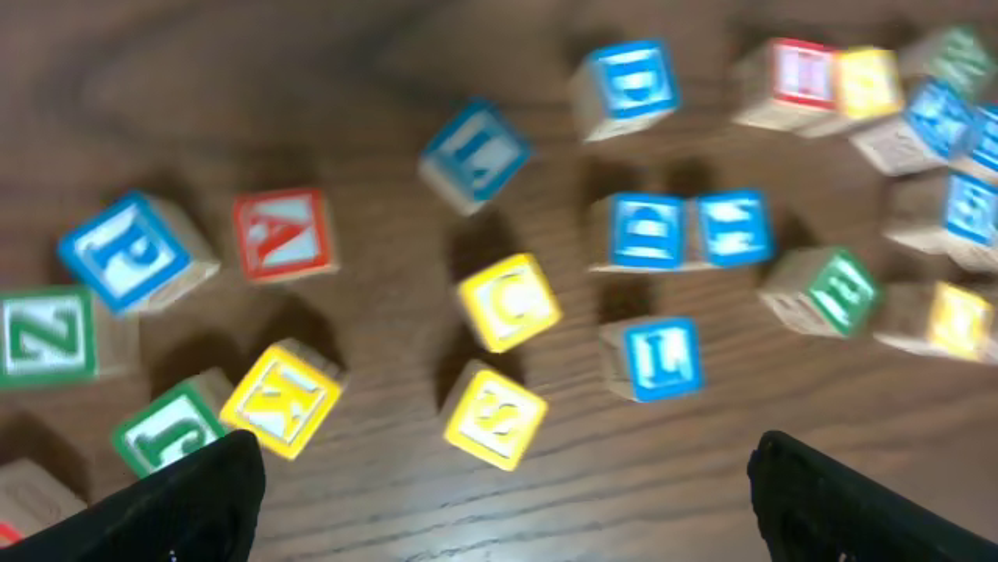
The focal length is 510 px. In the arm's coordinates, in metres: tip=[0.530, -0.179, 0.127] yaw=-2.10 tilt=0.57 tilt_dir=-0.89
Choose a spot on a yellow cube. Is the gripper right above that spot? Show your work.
Yellow cube: pixel (507, 297)
Spot straight below the gripper: (434, 381)
Error right in the picture: about 0.024 m
Error up in the picture: about 0.035 m
Picture right, in the arm's axes = (cos(yaw), sin(yaw)) = (cos(-2.10), sin(-2.10)) = (-0.505, -0.863)
Picture up, in the arm's axes = (-sin(yaw), cos(yaw)) = (0.863, -0.505)
Move = error right * picture right + error up * picture up = 0.024 * (-0.505, -0.863) + 0.035 * (0.863, -0.505) = (0.018, -0.038) m
Target = tip + move = (0.530, -0.179) + (0.018, -0.038) = (0.548, -0.217) m
Length of the move = sqrt(0.018^2 + (-0.038)^2) = 0.042 m
Lined up (within 0.02 m)? 0.042 >= 0.02, so no
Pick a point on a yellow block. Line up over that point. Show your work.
Yellow block: pixel (283, 400)
Spot straight below the gripper: (434, 381)
Error right in the picture: about -0.055 m
Error up in the picture: about -0.002 m
Picture right, in the arm's axes = (cos(yaw), sin(yaw)) = (cos(-2.10), sin(-2.10)) = (-0.505, -0.863)
Picture up, in the arm's axes = (-sin(yaw), cos(yaw)) = (0.863, -0.505)
Move = error right * picture right + error up * picture up = -0.055 * (-0.505, -0.863) + (-0.002) * (0.863, -0.505) = (0.026, 0.048) m
Target = tip + move = (0.530, -0.179) + (0.026, 0.048) = (0.556, -0.131) m
Length of the move = sqrt(0.026^2 + 0.048^2) = 0.055 m
Lined up to begin with (within 0.02 m)? 0.055 >= 0.02, so no
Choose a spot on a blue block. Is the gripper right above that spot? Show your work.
Blue block: pixel (122, 252)
Spot straight below the gripper: (434, 381)
Error right in the picture: about -0.108 m
Error up in the picture: about 0.047 m
Picture right, in the arm's axes = (cos(yaw), sin(yaw)) = (cos(-2.10), sin(-2.10)) = (-0.505, -0.863)
Picture up, in the arm's axes = (-sin(yaw), cos(yaw)) = (0.863, -0.505)
Move = error right * picture right + error up * picture up = -0.108 * (-0.505, -0.863) + 0.047 * (0.863, -0.505) = (0.095, 0.069) m
Target = tip + move = (0.530, -0.179) + (0.095, 0.069) = (0.625, -0.110) m
Length of the move = sqrt(0.095^2 + 0.069^2) = 0.117 m
Lined up (within 0.02 m)? 0.117 >= 0.02, so no
